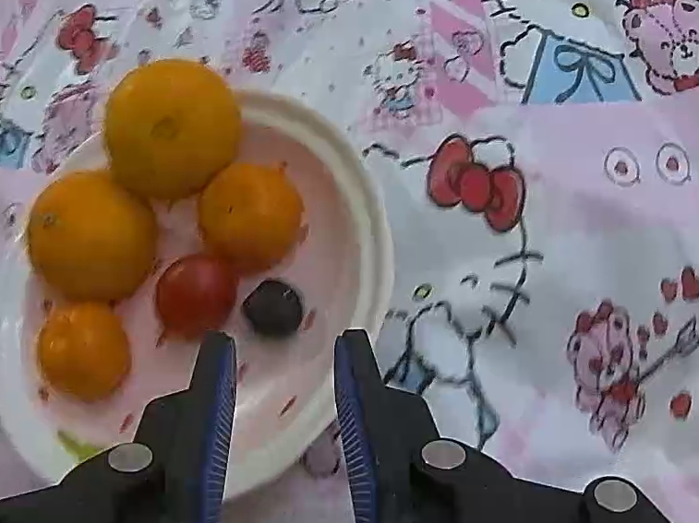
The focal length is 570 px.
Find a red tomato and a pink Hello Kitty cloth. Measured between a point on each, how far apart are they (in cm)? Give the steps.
Red tomato: at (198, 285), depth ≈ 22.4 cm
Pink Hello Kitty cloth: at (660, 2), depth ≈ 20.8 cm
Offset in the image plane ≈ 24.3 cm
Depth offset = 22.4 − 20.8 = 1.6 cm
Total distance = √(offset in the image plane² + depth offset²) = √(24.3² + 1.6²) = 24.4 cm
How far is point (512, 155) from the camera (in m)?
0.210
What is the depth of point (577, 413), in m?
0.172
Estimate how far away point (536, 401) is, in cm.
17.6
